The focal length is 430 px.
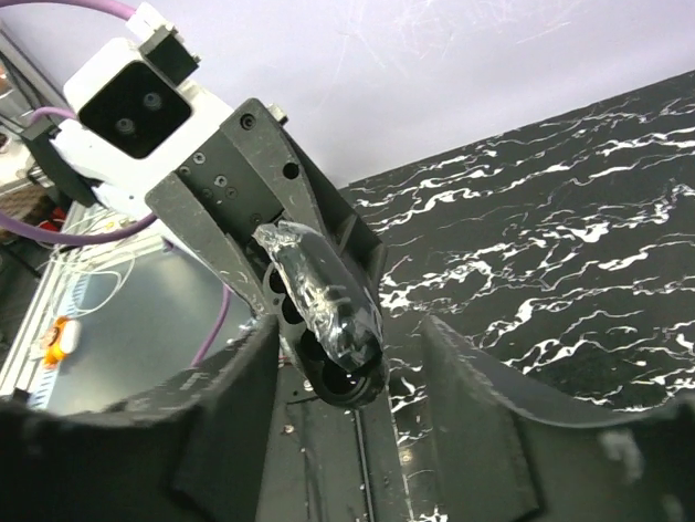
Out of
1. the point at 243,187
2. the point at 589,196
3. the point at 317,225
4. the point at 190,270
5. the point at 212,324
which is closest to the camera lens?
the point at 317,225

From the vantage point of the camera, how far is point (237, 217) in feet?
0.707

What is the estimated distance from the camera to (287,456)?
0.475 meters

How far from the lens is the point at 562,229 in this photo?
0.545 m

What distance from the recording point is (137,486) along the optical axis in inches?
2.23

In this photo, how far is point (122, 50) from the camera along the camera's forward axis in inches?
7.76

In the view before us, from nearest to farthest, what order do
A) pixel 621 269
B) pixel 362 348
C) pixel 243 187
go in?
pixel 362 348 → pixel 243 187 → pixel 621 269

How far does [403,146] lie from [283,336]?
628 mm

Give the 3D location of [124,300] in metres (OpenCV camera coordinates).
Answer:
(-0.373, 0.066, 0.724)

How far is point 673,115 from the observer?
0.601m

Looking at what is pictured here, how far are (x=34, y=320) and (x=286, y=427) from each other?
57.2 cm

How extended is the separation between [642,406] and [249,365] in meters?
0.436

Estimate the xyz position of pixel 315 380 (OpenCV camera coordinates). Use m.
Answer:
(-0.011, 0.040, 0.145)

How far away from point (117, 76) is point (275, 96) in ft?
1.588

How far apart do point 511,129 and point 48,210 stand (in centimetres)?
154.7

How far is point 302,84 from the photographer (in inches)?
25.25

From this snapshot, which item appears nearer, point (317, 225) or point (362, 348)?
point (362, 348)

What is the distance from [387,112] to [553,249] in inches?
13.04

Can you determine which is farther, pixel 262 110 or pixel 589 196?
pixel 589 196

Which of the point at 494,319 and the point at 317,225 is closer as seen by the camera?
the point at 317,225

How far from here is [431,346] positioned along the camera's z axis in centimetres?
13.0

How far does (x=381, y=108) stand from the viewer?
68.1 cm

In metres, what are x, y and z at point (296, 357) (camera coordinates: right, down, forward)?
(-0.018, 0.034, 0.153)
